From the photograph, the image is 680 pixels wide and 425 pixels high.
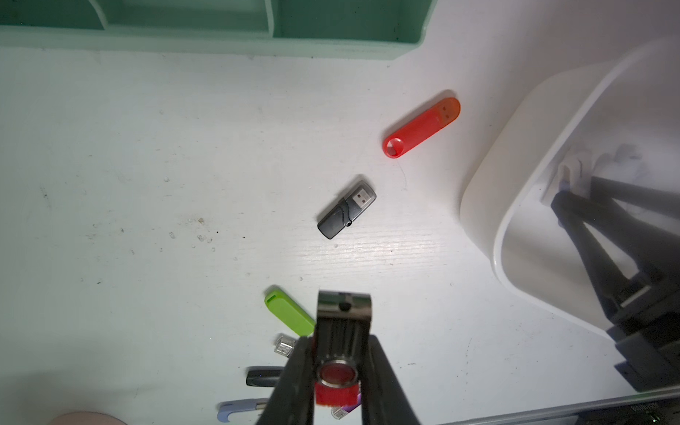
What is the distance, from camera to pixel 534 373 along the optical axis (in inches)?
12.68

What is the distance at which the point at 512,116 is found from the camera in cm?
19.5

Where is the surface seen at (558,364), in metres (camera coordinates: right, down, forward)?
(0.283, 0.184, 0.320)

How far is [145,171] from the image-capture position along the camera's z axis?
18.4cm

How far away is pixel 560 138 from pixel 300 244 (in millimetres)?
194

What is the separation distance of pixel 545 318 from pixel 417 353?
6.10 inches

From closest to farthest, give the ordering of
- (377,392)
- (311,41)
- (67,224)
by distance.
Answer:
1. (377,392)
2. (311,41)
3. (67,224)

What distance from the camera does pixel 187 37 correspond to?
4.85 inches

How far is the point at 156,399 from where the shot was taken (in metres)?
0.268

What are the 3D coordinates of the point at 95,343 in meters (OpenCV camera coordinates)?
(-0.230, 0.115, 0.234)

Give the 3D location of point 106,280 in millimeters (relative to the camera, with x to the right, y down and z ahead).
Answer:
(-200, 54, 212)

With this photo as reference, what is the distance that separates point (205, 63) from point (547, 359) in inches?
18.47

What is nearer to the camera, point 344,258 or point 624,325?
point 624,325

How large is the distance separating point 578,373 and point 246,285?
0.442 metres

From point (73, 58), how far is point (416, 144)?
0.234m

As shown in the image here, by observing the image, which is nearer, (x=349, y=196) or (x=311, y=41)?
(x=311, y=41)

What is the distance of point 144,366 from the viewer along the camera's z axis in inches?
9.85

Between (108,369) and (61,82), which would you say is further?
(108,369)

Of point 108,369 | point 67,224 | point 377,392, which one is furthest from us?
point 108,369

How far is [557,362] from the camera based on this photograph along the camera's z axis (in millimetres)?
319

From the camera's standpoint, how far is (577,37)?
0.591 feet

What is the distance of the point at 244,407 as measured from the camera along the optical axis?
285mm

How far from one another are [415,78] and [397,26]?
0.035 metres
